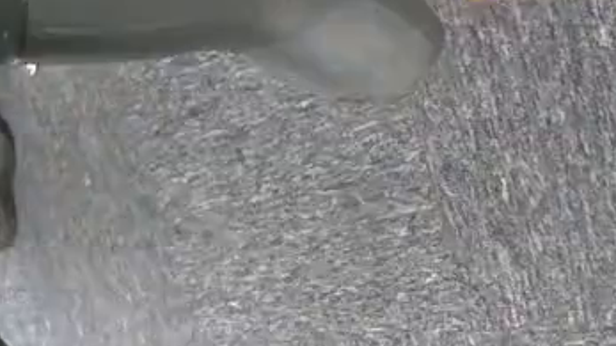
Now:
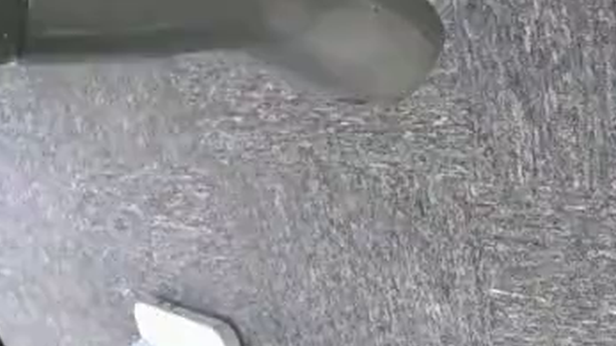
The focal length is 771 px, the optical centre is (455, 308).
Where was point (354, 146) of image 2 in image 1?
[349, 314]
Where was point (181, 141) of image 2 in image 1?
[180, 332]
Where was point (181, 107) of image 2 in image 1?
[179, 299]
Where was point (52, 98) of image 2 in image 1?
[54, 308]
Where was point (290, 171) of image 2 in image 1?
out of view
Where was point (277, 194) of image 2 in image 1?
out of view
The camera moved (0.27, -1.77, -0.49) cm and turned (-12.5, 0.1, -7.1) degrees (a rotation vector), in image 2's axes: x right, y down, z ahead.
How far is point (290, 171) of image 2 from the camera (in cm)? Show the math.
Match in image 1: out of view, so can't triangulate
Depth ≈ 102.9 cm
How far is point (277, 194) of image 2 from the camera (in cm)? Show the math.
Match in image 1: out of view, so can't triangulate
Depth ≈ 106.9 cm
